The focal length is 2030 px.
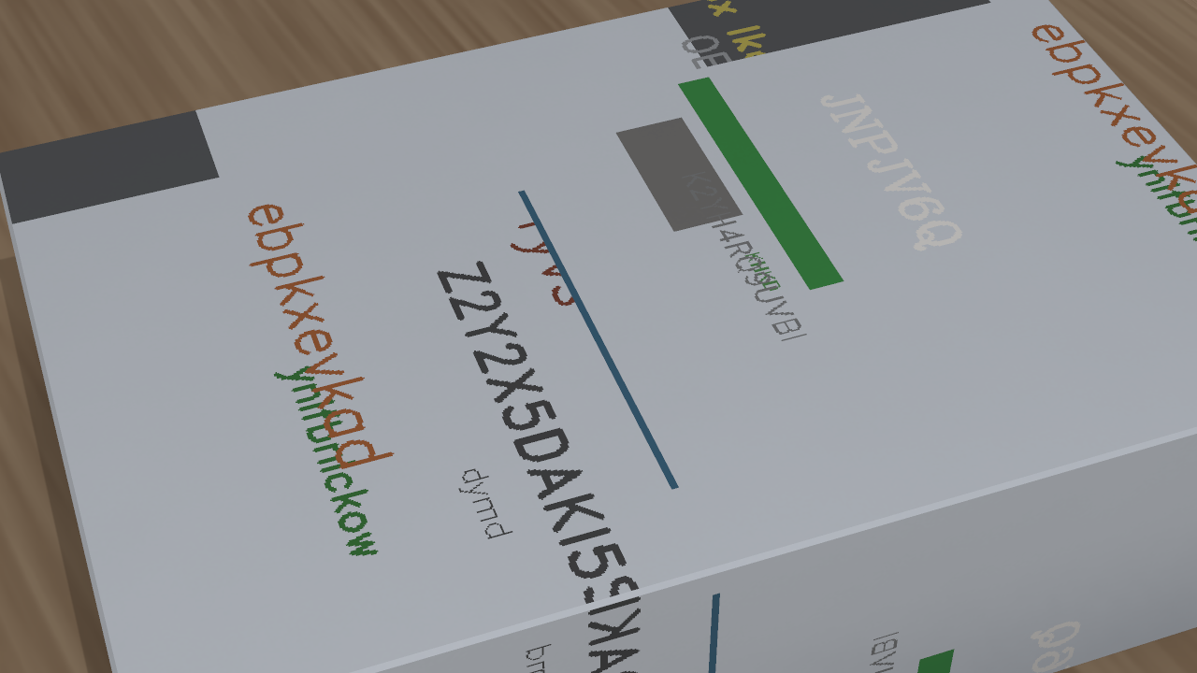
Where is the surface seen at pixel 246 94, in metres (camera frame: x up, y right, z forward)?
(0.062, -0.090, 0.518)

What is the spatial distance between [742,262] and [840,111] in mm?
50

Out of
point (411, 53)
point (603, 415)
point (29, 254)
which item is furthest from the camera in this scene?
point (411, 53)

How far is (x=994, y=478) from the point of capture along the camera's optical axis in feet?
1.12

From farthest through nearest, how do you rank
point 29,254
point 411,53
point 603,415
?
point 411,53 → point 29,254 → point 603,415

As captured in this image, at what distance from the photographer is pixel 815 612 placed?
0.34m

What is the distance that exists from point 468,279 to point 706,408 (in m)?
0.05

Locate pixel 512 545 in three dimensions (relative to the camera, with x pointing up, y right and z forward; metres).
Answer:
(-0.034, -0.014, 0.330)

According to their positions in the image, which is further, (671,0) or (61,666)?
(671,0)

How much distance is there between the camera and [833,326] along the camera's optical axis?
36.7 cm

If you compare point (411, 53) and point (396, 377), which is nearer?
point (396, 377)

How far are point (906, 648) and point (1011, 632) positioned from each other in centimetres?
2.2

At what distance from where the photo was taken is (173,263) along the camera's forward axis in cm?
38.0

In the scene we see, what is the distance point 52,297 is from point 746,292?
128 mm

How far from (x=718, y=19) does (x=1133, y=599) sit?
150mm

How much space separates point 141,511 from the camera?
1.102 feet

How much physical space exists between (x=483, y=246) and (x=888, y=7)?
114 mm

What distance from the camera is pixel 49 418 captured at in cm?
43.7

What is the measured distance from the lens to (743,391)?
35.5 cm

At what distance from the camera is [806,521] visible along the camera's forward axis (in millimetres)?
334

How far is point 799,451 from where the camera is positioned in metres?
0.34

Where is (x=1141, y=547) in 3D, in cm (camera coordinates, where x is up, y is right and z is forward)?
(-3.8, 9.8, 36.7)
